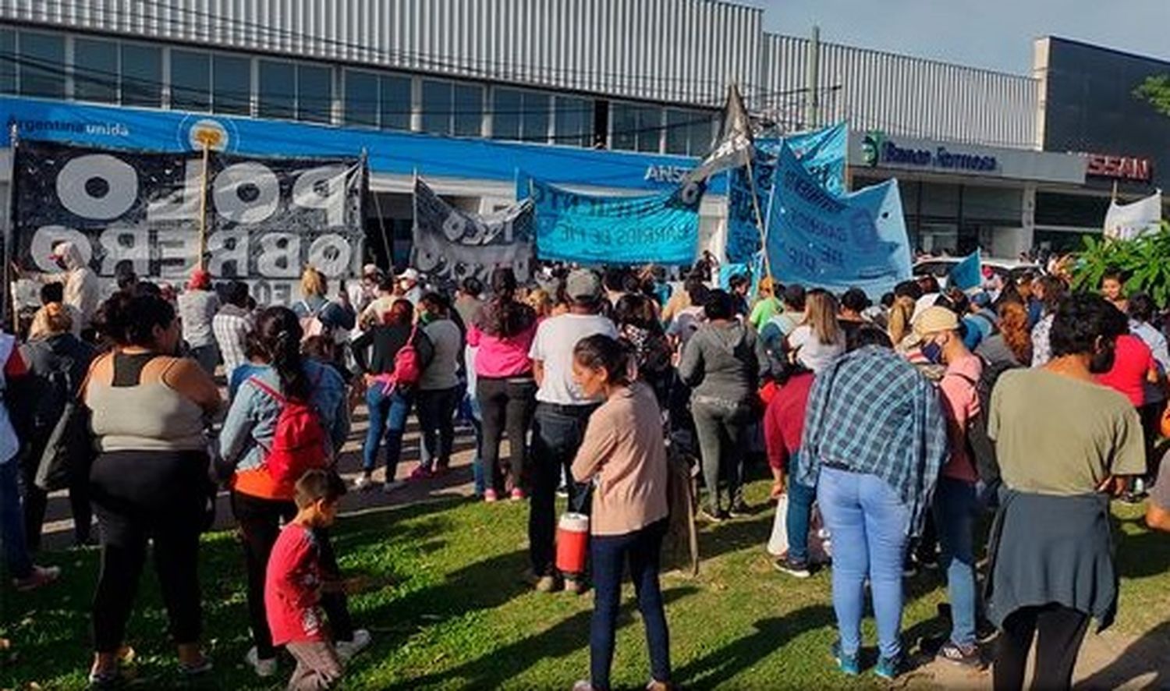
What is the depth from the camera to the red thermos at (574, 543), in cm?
627.7
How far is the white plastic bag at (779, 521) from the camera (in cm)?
716.0
